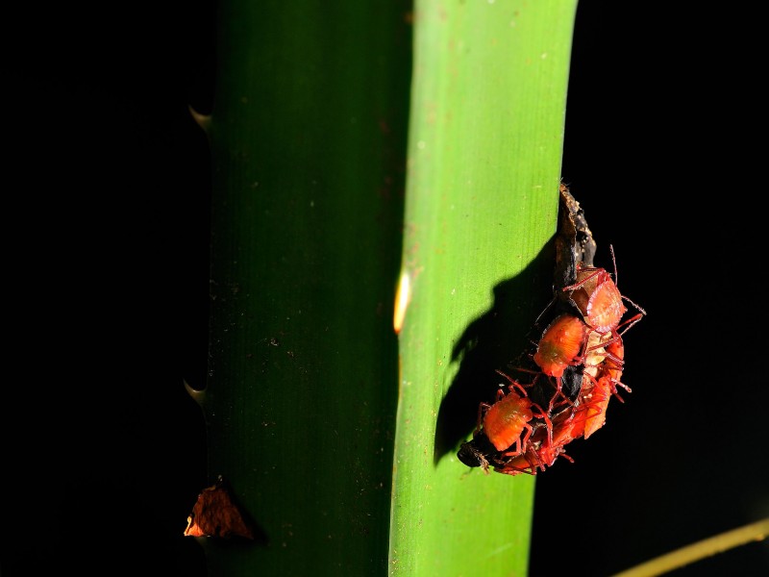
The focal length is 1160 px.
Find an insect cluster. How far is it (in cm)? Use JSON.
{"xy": [560, 363], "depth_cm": 17.1}
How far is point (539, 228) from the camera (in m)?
0.172
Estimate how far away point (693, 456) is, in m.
0.237
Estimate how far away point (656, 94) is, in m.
0.221
